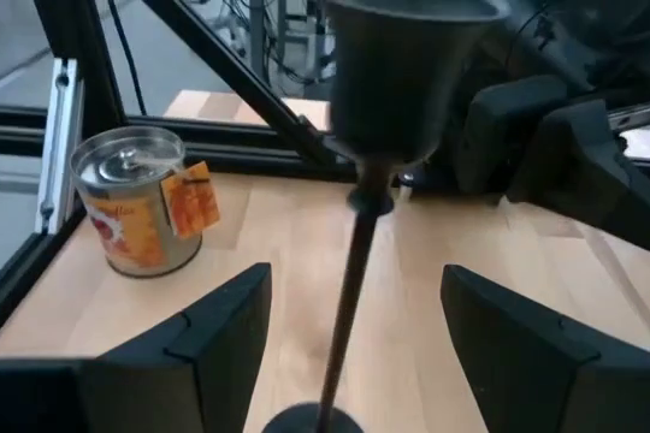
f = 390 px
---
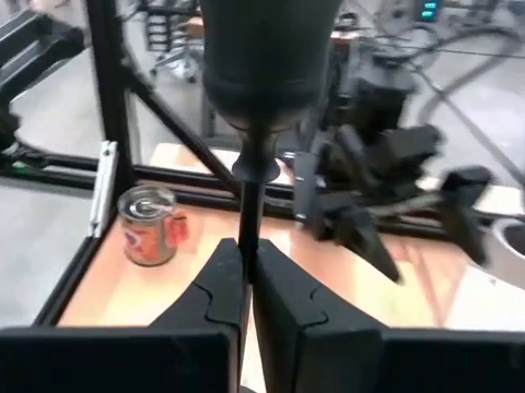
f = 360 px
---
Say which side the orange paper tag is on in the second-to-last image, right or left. Left
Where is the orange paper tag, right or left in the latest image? Left
